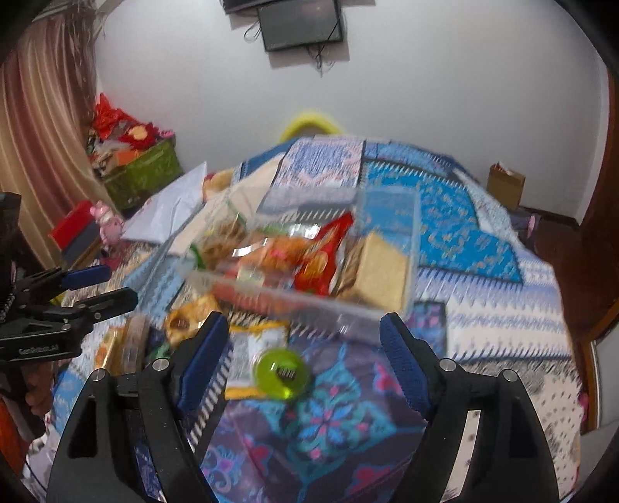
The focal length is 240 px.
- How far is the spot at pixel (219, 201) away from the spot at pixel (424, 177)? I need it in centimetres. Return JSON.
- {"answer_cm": 42.0}
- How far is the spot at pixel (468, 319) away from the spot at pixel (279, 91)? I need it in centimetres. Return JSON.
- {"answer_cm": 132.5}
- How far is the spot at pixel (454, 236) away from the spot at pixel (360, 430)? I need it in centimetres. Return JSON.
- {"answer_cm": 26.5}
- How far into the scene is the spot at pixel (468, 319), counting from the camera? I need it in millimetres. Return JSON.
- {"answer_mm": 203}
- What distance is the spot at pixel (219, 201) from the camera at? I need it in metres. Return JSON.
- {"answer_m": 0.477}
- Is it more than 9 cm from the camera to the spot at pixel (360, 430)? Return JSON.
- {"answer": true}
